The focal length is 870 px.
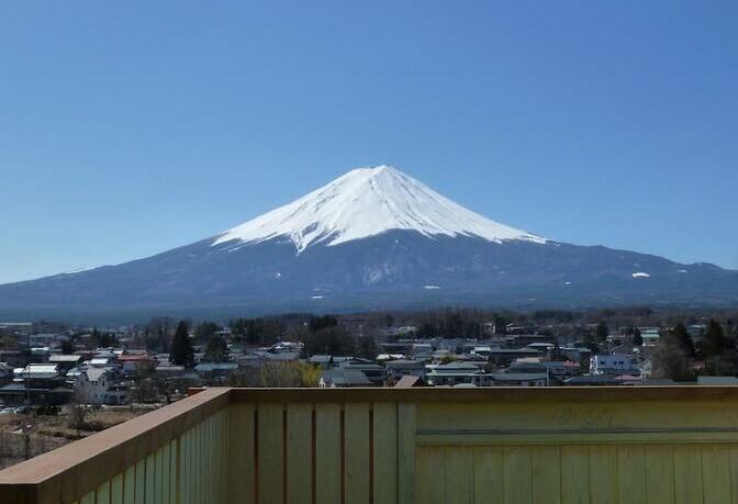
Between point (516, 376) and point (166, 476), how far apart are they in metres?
25.8

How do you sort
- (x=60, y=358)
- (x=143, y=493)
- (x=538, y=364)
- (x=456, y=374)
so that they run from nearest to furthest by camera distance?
(x=143, y=493)
(x=456, y=374)
(x=538, y=364)
(x=60, y=358)

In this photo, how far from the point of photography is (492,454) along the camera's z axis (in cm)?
384

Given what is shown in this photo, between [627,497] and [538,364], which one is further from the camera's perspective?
[538,364]

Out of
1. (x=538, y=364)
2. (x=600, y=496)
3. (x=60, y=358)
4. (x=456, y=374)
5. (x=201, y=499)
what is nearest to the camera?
(x=201, y=499)

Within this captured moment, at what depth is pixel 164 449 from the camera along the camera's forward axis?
262 cm

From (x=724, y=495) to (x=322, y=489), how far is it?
5.82ft

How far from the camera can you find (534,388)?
383 centimetres

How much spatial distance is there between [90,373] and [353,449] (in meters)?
31.2

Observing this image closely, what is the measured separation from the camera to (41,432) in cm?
2423

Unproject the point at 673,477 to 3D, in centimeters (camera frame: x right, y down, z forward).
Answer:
(134, 99, 381)

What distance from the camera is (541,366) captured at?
1237 inches

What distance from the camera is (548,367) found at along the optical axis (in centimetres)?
3102

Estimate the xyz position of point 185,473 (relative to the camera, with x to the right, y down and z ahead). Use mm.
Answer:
(-619, 747, 2934)

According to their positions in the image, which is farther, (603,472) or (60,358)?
(60,358)

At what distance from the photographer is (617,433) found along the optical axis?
3.84 m

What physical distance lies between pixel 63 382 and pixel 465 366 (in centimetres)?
1621

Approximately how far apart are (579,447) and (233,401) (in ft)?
5.05

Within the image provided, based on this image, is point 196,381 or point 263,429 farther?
point 196,381

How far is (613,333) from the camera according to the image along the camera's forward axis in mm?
56860

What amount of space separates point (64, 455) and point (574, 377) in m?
29.1

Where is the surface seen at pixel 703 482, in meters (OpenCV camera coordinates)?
(1.48, 1.02, 3.83)

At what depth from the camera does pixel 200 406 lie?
3142 mm
